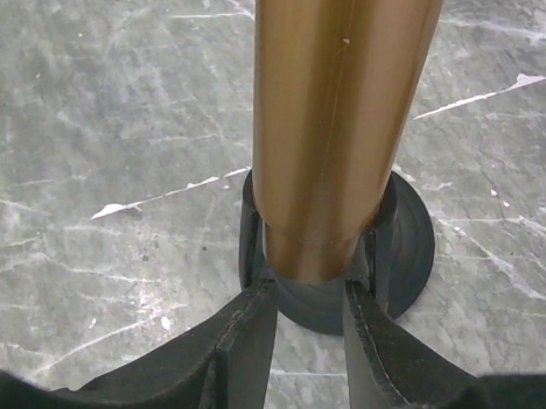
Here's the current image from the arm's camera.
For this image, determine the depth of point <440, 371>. approximately 0.077 m
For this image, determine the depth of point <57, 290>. approximately 0.338 m
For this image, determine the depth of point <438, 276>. approximately 0.308 m
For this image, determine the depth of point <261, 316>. approximately 0.122 m
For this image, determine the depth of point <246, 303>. approximately 0.118 m
